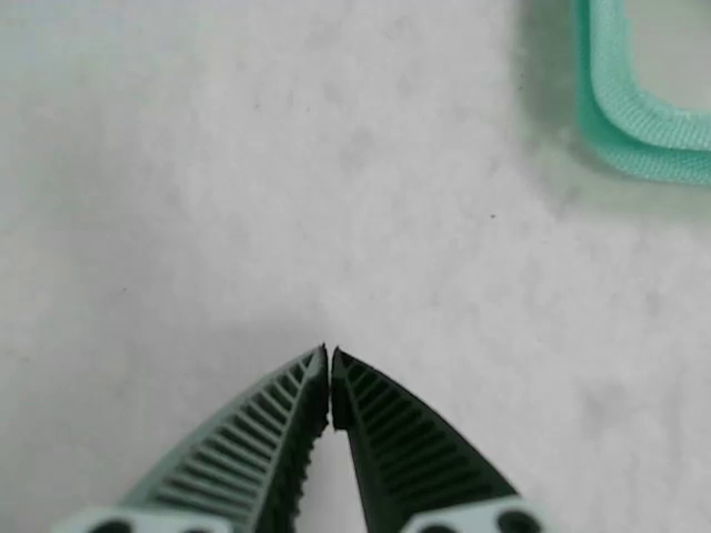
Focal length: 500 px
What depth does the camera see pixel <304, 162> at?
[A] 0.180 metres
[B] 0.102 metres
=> A
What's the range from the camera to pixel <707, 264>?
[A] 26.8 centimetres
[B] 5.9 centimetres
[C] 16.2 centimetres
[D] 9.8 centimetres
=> C
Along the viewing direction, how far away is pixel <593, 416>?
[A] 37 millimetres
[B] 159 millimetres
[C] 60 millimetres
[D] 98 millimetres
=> B
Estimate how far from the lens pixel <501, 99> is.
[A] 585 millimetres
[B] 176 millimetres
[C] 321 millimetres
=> B
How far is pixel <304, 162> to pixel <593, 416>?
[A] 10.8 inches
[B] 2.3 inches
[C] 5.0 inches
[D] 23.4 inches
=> C
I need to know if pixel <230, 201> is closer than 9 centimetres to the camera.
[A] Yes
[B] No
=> B
